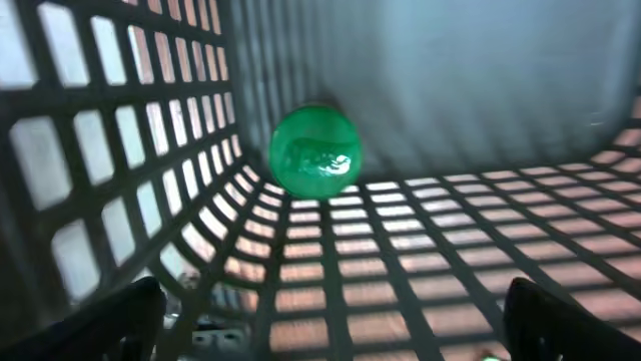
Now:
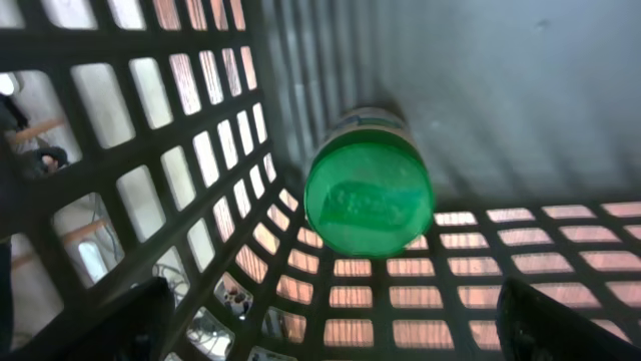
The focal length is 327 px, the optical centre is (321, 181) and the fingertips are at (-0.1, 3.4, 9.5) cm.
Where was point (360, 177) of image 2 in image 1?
[309, 135]
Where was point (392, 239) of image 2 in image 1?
[333, 182]
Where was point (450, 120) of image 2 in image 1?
[375, 112]
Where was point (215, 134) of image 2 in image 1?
[185, 106]
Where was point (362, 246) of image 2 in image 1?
[311, 189]
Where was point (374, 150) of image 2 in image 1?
[318, 115]
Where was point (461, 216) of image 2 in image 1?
[386, 184]
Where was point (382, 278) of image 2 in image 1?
[327, 220]
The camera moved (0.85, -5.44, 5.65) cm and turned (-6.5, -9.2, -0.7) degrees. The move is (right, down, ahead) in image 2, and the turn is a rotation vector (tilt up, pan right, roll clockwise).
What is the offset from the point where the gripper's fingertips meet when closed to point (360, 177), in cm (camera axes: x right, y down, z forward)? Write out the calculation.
Match in image 1: (309, 135)
Lens distortion: small
Without the rotation = (309, 135) rotated by (6.5, 9.2, 0.7) degrees = (363, 96)
Shift in y = 96 - 177 = -81 px
Pixels from centre = 96 - 181 = -85 px
Depth = (focal length × move down - pixels from centre × move ahead) / shift = (327 × (-5.44) - (-85) × 5.65) / (-81) = (-1778.88 - (-480.25)) / (-81) = -1298.63 / (-81) = 16.0 cm
Right of the camera = (x - centre x) × depth / focal length = (360 - 321) × 16.0 / 327 = 1.9 cm
Down from the camera = (y - centre y) × depth / focal length = (177 - 181) × 16.0 / 327 = -0.2 cm
From the fingertips = (right, down, depth) - fingertips = (1.9, -0.2, 16.0) - (-0.1, 3.4, 9.5) = (2.0, -3.6, 6.5) cm
Between the fingers? no
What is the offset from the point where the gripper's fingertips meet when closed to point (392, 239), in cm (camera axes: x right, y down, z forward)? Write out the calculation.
Match in image 1: (333, 182)
Lens distortion: small
Without the rotation = (333, 182) rotated by (6.5, 9.2, 0.7) degrees = (387, 145)
Shift in y = 145 - 239 = -94 px
Pixels from centre = 145 - 181 = -36 px
Depth = (focal length × move down - pixels from centre × move ahead) / shift = (327 × (-5.44) - (-36) × 5.65) / (-94) = (-1778.88 - (-203.4)) / (-94) = -1575.48 / (-94) = 16.8 cm
Right of the camera = (x - centre x) × depth / focal length = (392 - 321) × 16.8 / 327 = 3.6 cm
Down from the camera = (y - centre y) × depth / focal length = (239 - 181) × 16.8 / 327 = 3.0 cm
From the fingertips = (right, down, depth) - fingertips = (3.6, 3.0, 16.8) - (-0.1, 3.4, 9.5) = (3.7, -0.4, 7.3) cm
Between the fingers? no
